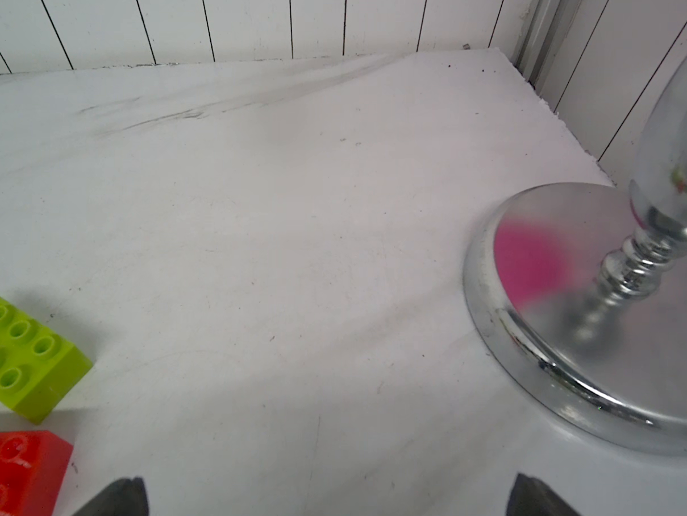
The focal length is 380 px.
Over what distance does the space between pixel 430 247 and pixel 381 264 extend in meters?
0.034

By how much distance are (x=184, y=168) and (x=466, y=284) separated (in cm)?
21.0

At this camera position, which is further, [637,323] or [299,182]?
[299,182]

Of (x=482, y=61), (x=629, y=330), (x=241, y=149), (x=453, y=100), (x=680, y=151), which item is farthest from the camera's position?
(x=482, y=61)

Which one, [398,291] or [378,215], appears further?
[378,215]

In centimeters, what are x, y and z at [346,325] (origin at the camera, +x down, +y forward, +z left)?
(3.4, 20.1, -0.1)

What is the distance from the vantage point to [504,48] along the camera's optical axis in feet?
1.404

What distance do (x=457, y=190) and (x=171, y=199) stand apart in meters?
0.198

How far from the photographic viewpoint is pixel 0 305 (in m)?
0.174

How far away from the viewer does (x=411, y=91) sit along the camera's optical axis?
36.4 centimetres

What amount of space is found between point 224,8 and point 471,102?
23.6 centimetres

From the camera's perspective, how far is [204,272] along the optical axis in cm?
22.0

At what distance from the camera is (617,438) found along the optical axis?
16.9 centimetres

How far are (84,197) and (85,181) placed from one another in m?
0.018

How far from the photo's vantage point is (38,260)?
21.9 cm

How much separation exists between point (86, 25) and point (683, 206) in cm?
44.4

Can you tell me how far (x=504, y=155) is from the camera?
1.004 ft

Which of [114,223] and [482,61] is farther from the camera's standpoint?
[482,61]

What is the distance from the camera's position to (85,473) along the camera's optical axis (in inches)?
5.87

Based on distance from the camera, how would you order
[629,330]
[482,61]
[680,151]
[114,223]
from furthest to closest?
[482,61] > [114,223] > [629,330] > [680,151]

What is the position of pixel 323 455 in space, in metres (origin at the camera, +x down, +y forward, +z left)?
(0.079, 0.159, 0.009)

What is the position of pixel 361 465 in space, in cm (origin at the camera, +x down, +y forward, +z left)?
(8.2, 15.8, -0.7)

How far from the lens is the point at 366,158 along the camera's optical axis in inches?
11.67
